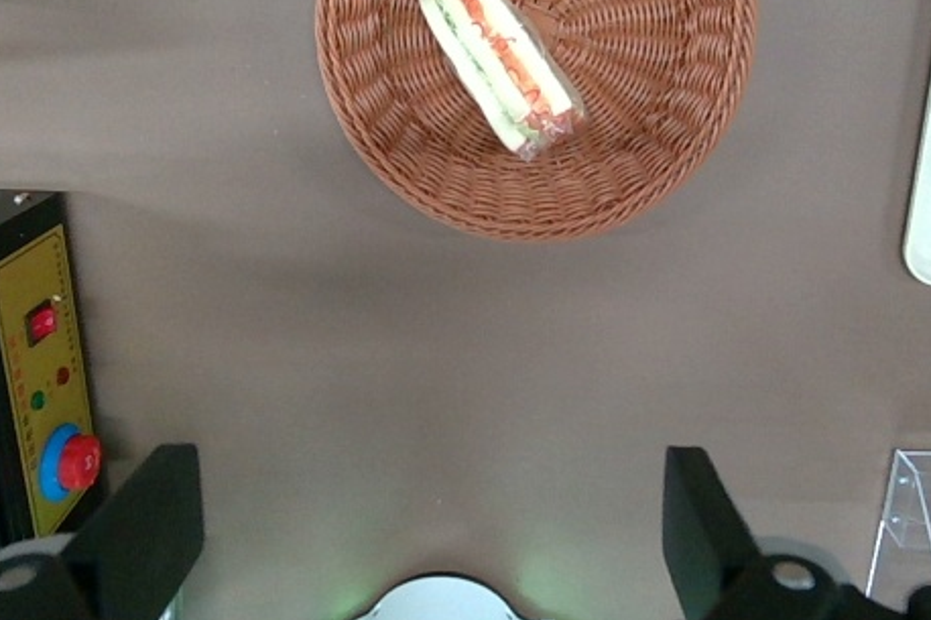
**Robot self-check: advance 710 mm in gripper direction; still short of the basket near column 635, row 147?**
no

**How far does the sandwich sit from the gripper fingertips, in mm?**
357 mm

**Q: in the tool frame, how should the end effector translate to align with the basket, in mm?**
right by 116 mm and up by 25 mm

